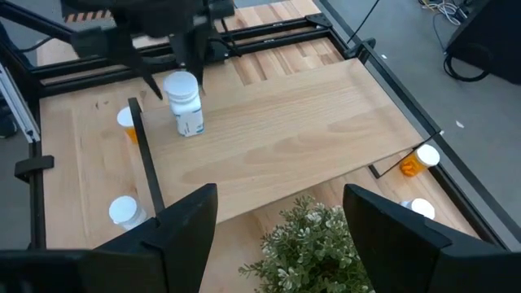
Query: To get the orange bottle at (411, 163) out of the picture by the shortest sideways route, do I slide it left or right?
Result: right
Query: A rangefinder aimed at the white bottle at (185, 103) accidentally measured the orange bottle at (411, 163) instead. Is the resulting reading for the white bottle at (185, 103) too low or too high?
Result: too high
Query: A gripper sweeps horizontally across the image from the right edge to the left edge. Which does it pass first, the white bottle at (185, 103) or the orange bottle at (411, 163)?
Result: the orange bottle
